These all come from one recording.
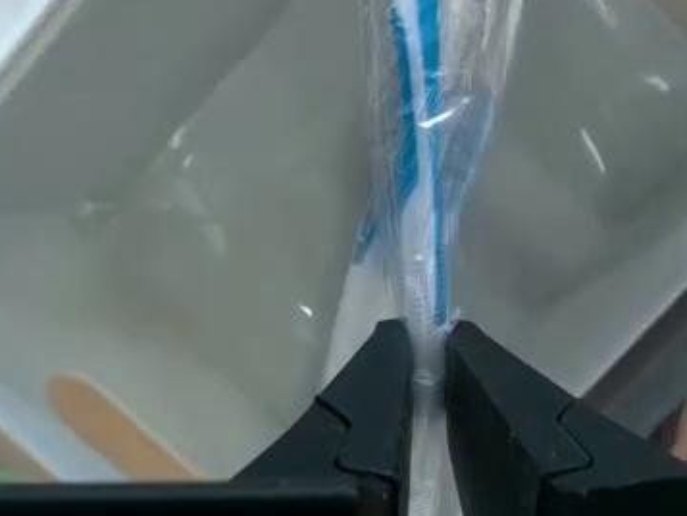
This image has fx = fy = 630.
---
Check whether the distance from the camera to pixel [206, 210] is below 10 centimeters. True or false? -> False.
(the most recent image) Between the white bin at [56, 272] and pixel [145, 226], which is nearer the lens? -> The white bin at [56, 272].
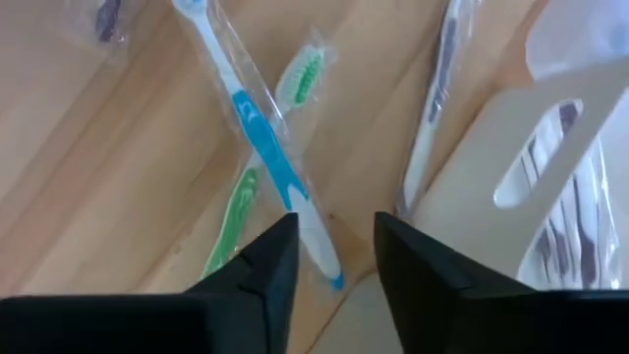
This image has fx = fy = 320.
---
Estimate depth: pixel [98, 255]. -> Roughly 14.3 centimeters.
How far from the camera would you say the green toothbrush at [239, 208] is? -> Roughly 15.9 centimeters.
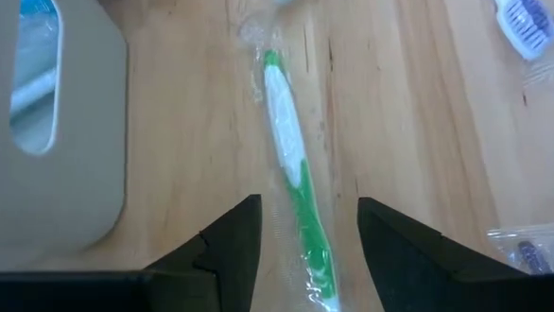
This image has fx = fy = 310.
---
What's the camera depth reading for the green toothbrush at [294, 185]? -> Roughly 14.3 centimeters.
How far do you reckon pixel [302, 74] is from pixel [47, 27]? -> Roughly 11.5 centimeters.
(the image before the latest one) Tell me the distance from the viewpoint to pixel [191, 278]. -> Roughly 15.6 centimeters.
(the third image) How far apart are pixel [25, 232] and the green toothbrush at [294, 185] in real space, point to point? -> Roughly 9.9 centimeters.
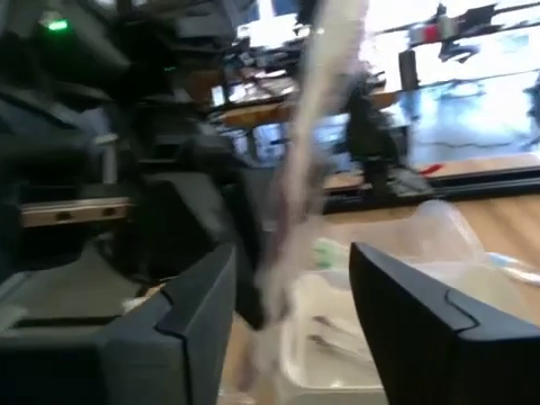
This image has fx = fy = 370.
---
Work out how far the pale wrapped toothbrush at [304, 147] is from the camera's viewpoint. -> Roughly 12.7 centimeters.
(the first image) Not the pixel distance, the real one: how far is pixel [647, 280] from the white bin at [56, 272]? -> Roughly 15.7 centimeters.
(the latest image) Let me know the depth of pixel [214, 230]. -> Roughly 16.3 centimeters.
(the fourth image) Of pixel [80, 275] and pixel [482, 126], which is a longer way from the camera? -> Pixel [482, 126].
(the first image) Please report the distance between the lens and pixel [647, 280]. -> Roughly 15.7 centimeters.
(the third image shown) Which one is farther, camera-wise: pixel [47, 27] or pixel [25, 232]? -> Pixel [47, 27].
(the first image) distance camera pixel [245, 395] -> Roughly 20.7 centimeters.
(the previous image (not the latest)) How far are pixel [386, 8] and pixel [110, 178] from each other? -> Roughly 15.8 centimeters.
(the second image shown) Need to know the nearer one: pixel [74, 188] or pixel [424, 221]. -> Pixel [74, 188].
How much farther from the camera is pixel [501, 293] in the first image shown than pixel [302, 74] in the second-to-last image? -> 4.5 centimeters.
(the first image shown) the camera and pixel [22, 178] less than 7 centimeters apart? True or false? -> False.
